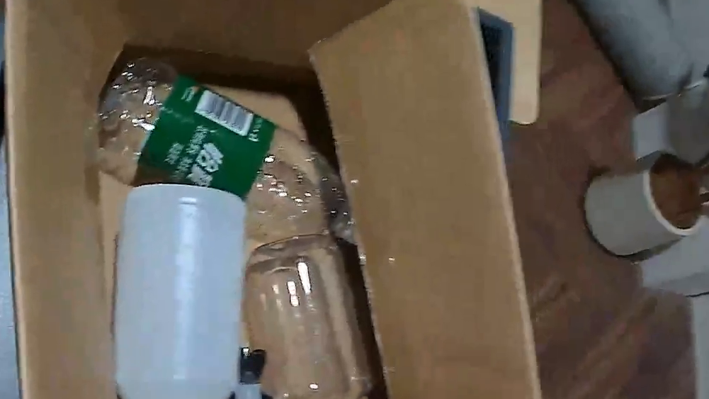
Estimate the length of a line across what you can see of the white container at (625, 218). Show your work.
Physical size: about 20.9 cm
Edges: (626, 172), (648, 249)
Size in the image = sqrt((648 - 626)^2 + (249 - 172)^2) = 80 px
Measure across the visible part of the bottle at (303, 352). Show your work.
Physical size: about 6.0 cm
Edges: (269, 360), (360, 341)
Size in the image = sqrt((360 - 269)^2 + (360 - 341)^2) = 93 px
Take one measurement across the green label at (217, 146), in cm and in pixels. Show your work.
Physical size: about 6.5 cm
Edges: (157, 119), (261, 166)
Size in the image = sqrt((261 - 157)^2 + (166 - 119)^2) = 114 px
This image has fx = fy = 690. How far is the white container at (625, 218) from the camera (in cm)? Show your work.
Distance = focal length * physical size / size in the image = 690 * 20.9 / 80 = 180.3 cm
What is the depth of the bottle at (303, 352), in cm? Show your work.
Distance = focal length * physical size / size in the image = 690 * 6.0 / 93 = 44.5 cm
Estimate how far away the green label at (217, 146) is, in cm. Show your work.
Distance = focal length * physical size / size in the image = 690 * 6.5 / 114 = 39.3 cm
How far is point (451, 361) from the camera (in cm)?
39.0
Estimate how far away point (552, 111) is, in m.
1.84
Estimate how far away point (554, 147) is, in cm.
181.3
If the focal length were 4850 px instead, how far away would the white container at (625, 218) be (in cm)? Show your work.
Distance = focal length * physical size / size in the image = 4850 * 20.9 / 80 = 1267.1 cm
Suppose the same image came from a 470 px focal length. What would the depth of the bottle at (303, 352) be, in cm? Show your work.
Distance = focal length * physical size / size in the image = 470 * 6.0 / 93 = 30.3 cm
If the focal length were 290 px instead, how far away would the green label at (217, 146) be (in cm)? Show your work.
Distance = focal length * physical size / size in the image = 290 * 6.5 / 114 = 16.5 cm
